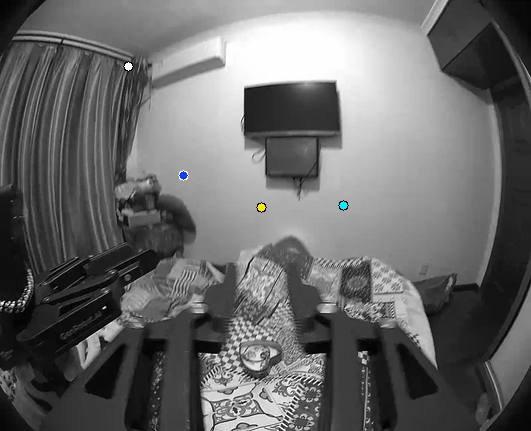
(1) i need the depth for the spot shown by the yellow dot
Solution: 1.64 metres
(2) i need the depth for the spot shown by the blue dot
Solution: 1.80 metres
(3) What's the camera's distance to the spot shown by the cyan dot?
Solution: 1.44 metres
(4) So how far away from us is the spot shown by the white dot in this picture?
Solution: 1.41 metres
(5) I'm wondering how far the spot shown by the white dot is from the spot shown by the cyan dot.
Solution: 2.55 metres
